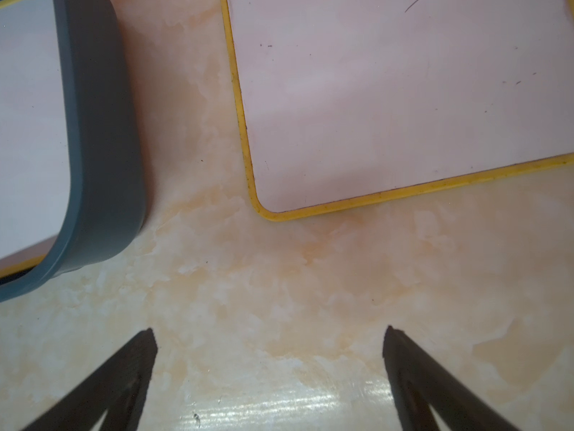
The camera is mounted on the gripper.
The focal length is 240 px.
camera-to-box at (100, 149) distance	0.129 m
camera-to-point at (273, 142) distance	0.176 m
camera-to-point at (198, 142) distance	0.184 m
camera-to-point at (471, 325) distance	0.157 m
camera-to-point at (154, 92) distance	0.192 m
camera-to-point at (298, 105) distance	0.176 m
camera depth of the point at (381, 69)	0.173 m
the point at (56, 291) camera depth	0.189 m
